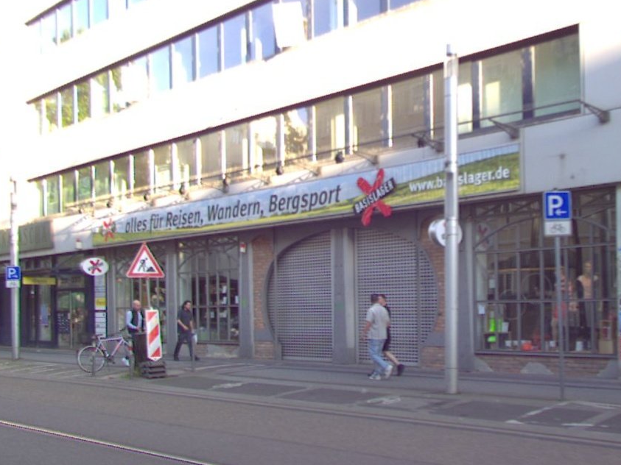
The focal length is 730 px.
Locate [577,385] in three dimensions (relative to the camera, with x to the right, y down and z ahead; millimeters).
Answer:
(4763, 2662, 12643)

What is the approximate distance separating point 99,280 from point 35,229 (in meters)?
4.20

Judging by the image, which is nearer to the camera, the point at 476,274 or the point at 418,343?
the point at 476,274

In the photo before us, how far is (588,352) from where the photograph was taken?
1385cm

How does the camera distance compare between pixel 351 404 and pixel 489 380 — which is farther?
pixel 489 380

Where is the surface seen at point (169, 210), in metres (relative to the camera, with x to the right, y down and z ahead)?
(-4.32, -0.61, 23.30)

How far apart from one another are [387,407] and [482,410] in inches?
61.1

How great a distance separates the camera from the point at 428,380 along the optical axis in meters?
14.6

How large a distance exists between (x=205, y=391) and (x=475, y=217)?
671 cm

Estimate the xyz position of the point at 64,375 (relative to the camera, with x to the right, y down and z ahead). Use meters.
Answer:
(-6.21, 3.55, 18.91)

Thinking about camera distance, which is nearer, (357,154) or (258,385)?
(258,385)

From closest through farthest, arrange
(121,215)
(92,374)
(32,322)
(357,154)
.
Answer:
(357,154)
(92,374)
(121,215)
(32,322)

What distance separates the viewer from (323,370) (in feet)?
56.8

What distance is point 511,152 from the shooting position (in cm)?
1472

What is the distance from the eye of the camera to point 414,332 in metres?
17.1

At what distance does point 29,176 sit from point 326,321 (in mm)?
14474

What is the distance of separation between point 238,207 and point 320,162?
10.4 ft

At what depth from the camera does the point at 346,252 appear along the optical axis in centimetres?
1862

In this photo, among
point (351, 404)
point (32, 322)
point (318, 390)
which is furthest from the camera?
point (32, 322)

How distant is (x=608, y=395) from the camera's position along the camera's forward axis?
1134cm

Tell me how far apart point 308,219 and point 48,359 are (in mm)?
12198

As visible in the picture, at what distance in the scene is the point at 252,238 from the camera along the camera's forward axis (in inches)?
838

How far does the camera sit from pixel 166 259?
79.9ft
